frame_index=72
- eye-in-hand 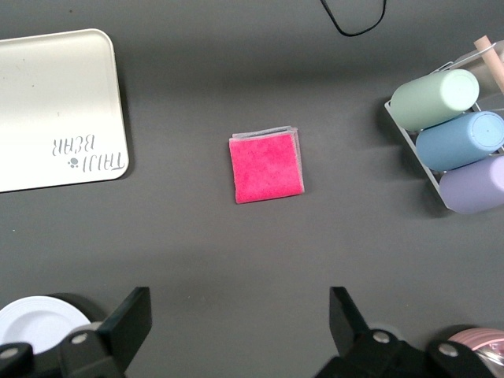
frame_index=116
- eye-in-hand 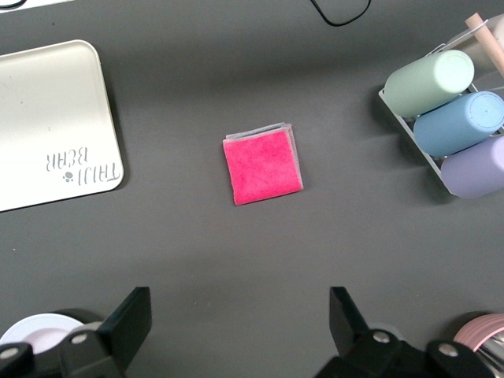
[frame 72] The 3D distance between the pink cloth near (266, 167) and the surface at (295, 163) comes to 50 millimeters.
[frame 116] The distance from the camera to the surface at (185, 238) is 554 millimeters.
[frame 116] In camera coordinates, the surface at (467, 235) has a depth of 537 millimeters.
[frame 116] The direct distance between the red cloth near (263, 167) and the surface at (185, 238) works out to 192 millimeters.
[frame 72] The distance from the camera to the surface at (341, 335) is 127 millimeters.
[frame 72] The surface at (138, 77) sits 548 millimeters from the camera.
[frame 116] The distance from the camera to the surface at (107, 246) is 561 millimeters.
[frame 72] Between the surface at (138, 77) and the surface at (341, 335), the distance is 555 millimeters.
